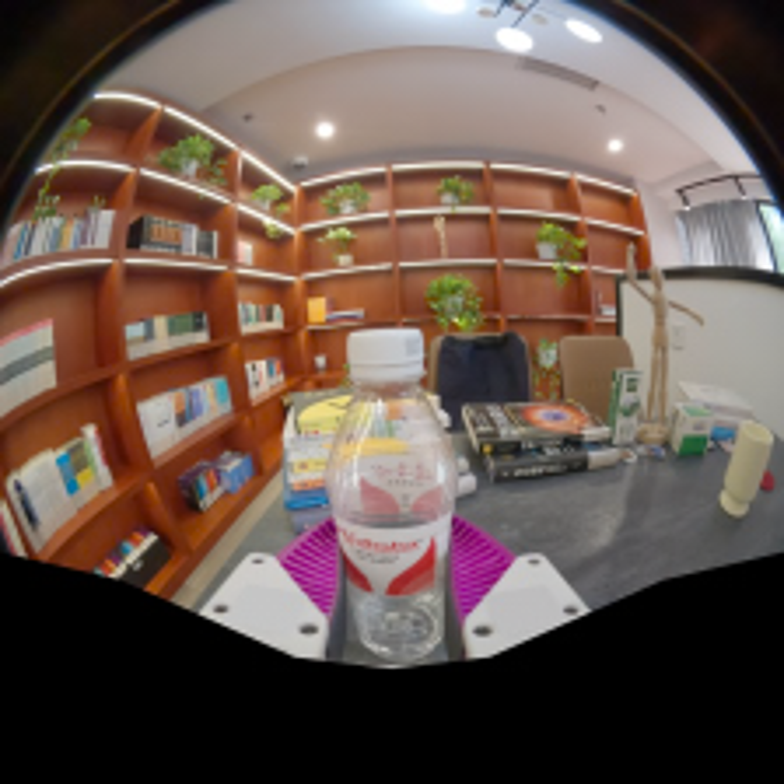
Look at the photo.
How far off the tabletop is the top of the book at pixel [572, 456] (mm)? 29mm
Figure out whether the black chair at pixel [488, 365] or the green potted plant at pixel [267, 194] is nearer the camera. the black chair
